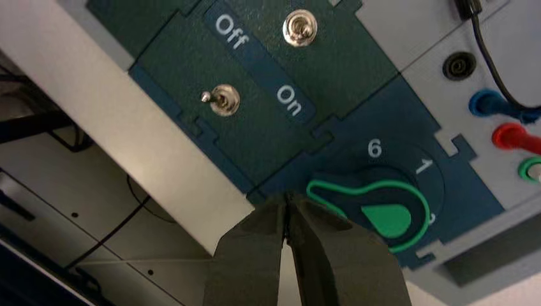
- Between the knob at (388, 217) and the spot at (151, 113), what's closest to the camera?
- The knob at (388, 217) is closest.
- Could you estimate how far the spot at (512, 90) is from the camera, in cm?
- The camera is 13.1 cm from the spot at (512, 90).
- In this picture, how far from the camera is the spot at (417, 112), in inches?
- 5.5 in, roughly.
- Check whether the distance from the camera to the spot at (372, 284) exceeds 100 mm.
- no
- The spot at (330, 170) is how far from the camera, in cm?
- The camera is 15.4 cm from the spot at (330, 170).
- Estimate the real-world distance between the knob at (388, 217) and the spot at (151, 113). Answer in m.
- About 0.216 m apart.
